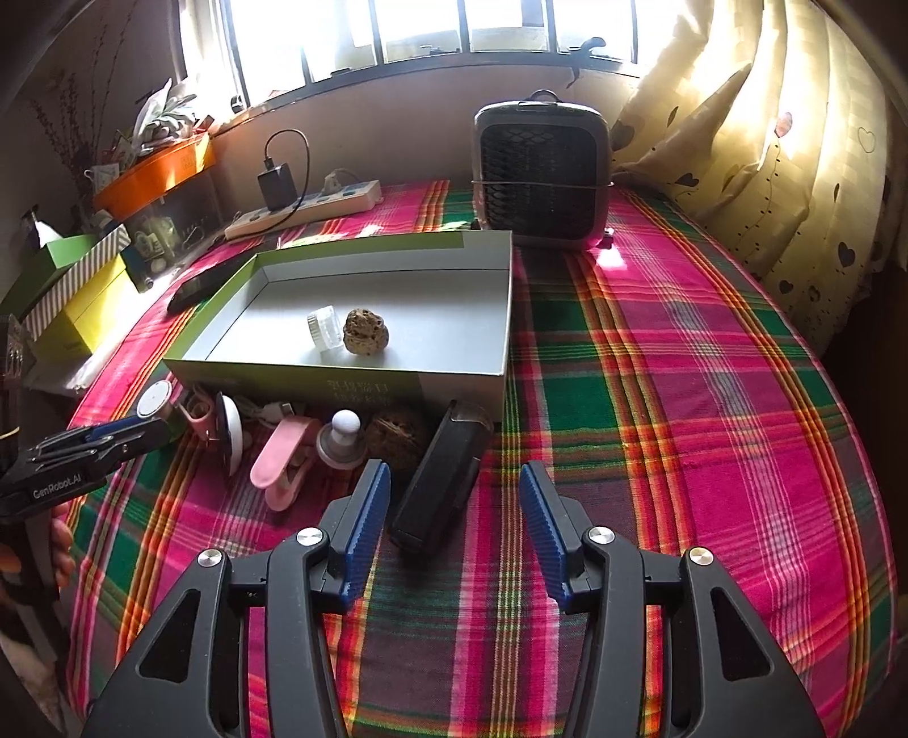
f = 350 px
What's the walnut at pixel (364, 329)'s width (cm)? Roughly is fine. about 3 cm
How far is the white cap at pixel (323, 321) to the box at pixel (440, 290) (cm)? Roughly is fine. about 9 cm
